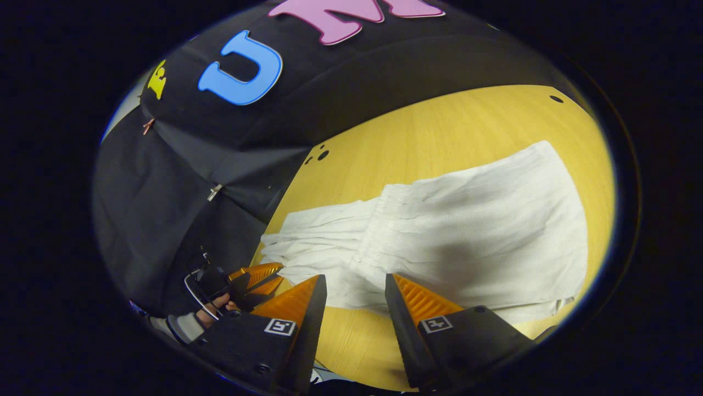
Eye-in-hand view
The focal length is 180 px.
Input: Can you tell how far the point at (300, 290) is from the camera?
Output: Approx. 0.114 meters.
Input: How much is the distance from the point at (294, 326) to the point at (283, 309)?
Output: Approx. 0.029 meters.
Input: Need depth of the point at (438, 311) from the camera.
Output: Approx. 0.079 meters.
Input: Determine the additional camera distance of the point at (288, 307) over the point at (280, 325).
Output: Approx. 0.028 meters.
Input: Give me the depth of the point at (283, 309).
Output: Approx. 0.085 meters.
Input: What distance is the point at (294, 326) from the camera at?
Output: Approx. 0.062 meters.
